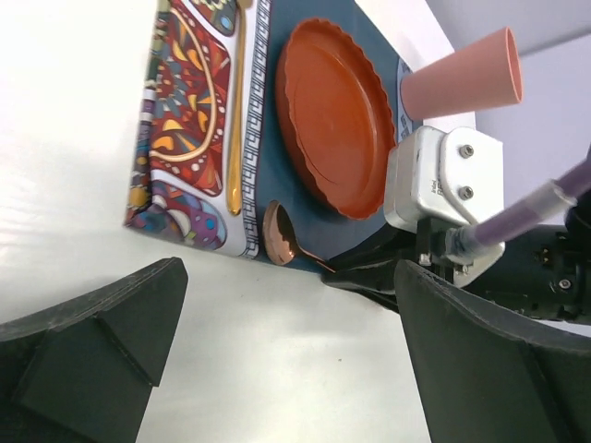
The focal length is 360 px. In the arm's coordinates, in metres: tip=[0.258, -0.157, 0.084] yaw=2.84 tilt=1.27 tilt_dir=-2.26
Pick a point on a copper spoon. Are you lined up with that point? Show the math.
Copper spoon: pixel (282, 246)
Going straight down, the gripper lands at: (180, 271)
Offset right in the picture ≈ 0.063 m
Offset up in the picture ≈ 0.020 m
Picture right, in the arm's axes = (cos(yaw), sin(yaw)) = (cos(2.84), sin(2.84)) = (-0.955, 0.297)
Picture up, in the arm's axes = (-sin(yaw), cos(yaw)) = (-0.297, -0.955)
Move = offset right · picture right + offset up · picture up = 0.063 · (-0.955, 0.297) + 0.020 · (-0.297, -0.955) = (-0.066, 0.000) m
Target = tip + move = (0.258, -0.157) + (-0.066, 0.000) = (0.192, -0.157) m
Distance to move = √((-0.066)² + 0.000²) = 0.066 m
Lined up (within 0.02 m)? 0.066 ≥ 0.02, so no
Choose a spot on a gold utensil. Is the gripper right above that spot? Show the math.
Gold utensil: pixel (235, 163)
Going straight down, the gripper lands at: (180, 271)
Offset right in the picture ≈ 0.027 m
Offset up in the picture ≈ 0.070 m
Picture right, in the arm's axes = (cos(yaw), sin(yaw)) = (cos(2.84), sin(2.84)) = (-0.955, 0.297)
Picture up, in the arm's axes = (-sin(yaw), cos(yaw)) = (-0.297, -0.955)
Move = offset right · picture right + offset up · picture up = 0.027 · (-0.955, 0.297) + 0.070 · (-0.297, -0.955) = (-0.047, -0.059) m
Target = tip + move = (0.258, -0.157) + (-0.047, -0.059) = (0.211, -0.216) m
Distance to move = √((-0.047)² + (-0.059)²) = 0.075 m
Lined up (within 0.02 m)? 0.075 ≥ 0.02, so no
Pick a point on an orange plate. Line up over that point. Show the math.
Orange plate: pixel (333, 108)
Going straight down, the gripper lands at: (180, 271)
Offset right in the picture ≈ 0.142 m
Offset up in the picture ≈ 0.159 m
Picture right, in the arm's axes = (cos(yaw), sin(yaw)) = (cos(2.84), sin(2.84)) = (-0.955, 0.297)
Picture up, in the arm's axes = (-sin(yaw), cos(yaw)) = (-0.297, -0.955)
Move = offset right · picture right + offset up · picture up = 0.142 · (-0.955, 0.297) + 0.159 · (-0.297, -0.955) = (-0.183, -0.110) m
Target = tip + move = (0.258, -0.157) + (-0.183, -0.110) = (0.075, -0.267) m
Distance to move = √((-0.183)² + (-0.110)²) = 0.214 m
Already lined up (within 0.02 m)? 0.214 ≥ 0.02, so no
